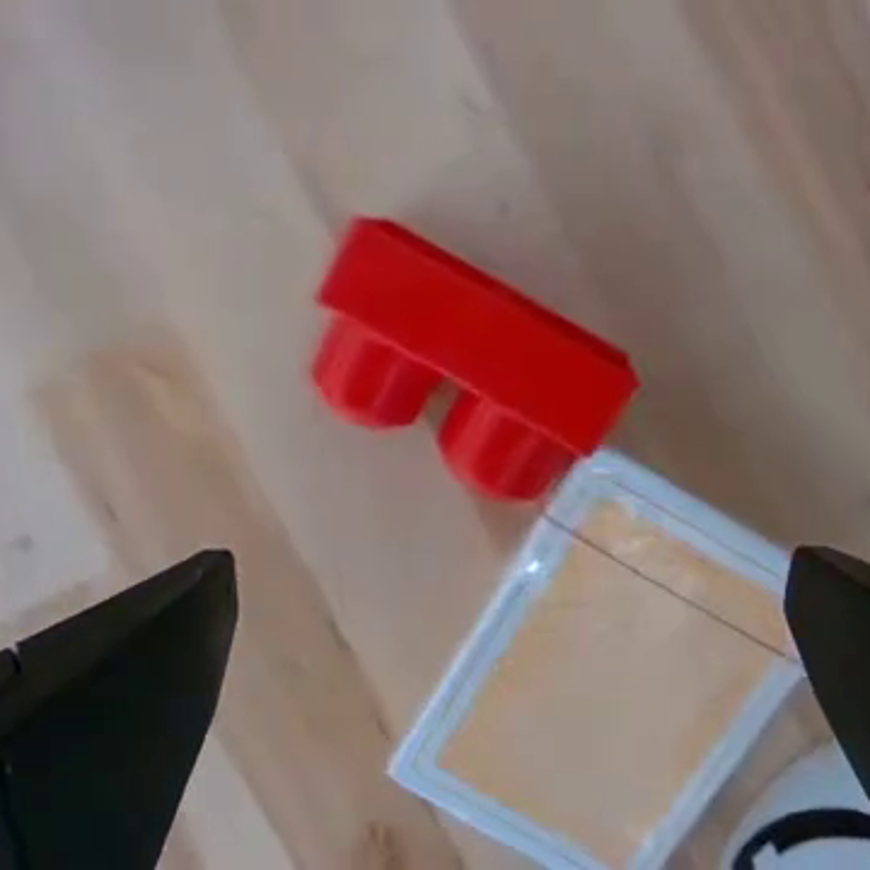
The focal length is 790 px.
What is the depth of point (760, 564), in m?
0.166
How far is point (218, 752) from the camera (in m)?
0.204
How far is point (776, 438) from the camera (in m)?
0.181
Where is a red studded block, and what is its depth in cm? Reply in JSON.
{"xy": [433, 325], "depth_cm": 15.2}
